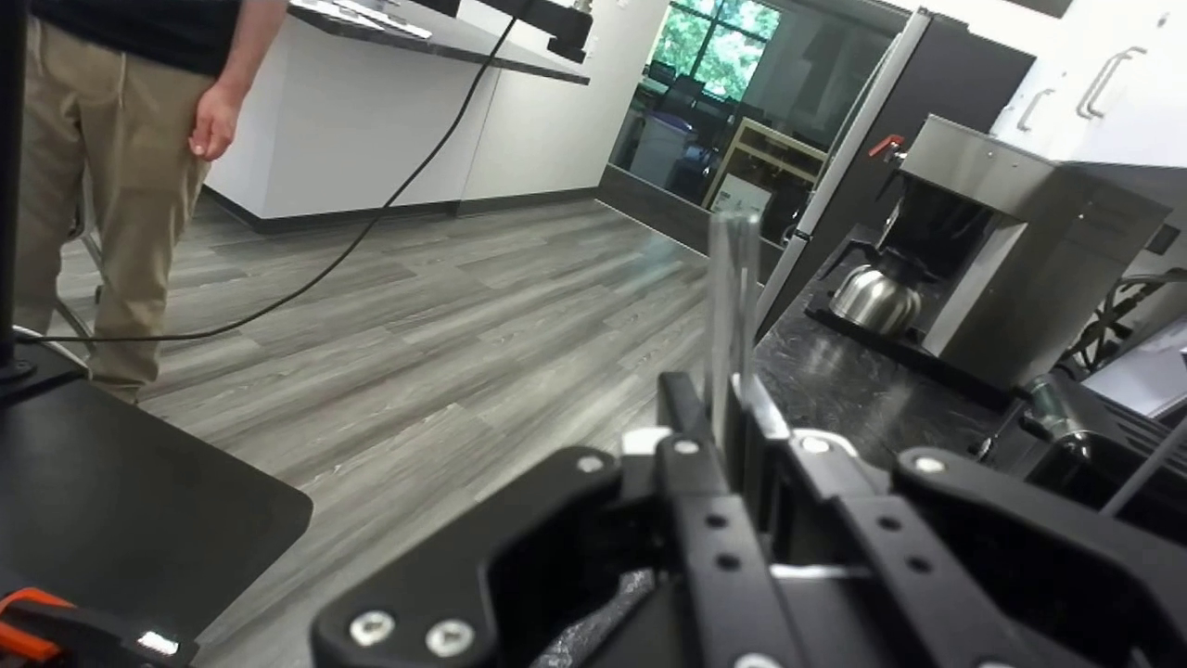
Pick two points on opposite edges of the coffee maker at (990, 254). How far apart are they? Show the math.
True size ≈ 41.0 cm
Opposite edges: (931, 372), (1040, 158)
Size in the image = √((1040 − 931)² + (372 − 158)²) = 240 px
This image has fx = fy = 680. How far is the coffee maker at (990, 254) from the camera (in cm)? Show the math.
Distance = focal length × true size ÷ size in the image = 680 × 41.0 ÷ 240 = 116.2 cm
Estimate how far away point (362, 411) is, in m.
1.995
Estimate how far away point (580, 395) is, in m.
2.498
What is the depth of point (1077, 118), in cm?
117.3
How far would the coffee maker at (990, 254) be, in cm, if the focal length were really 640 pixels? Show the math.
Distance = focal length × true size ÷ size in the image = 640 × 41.0 ÷ 240 = 109.3 cm
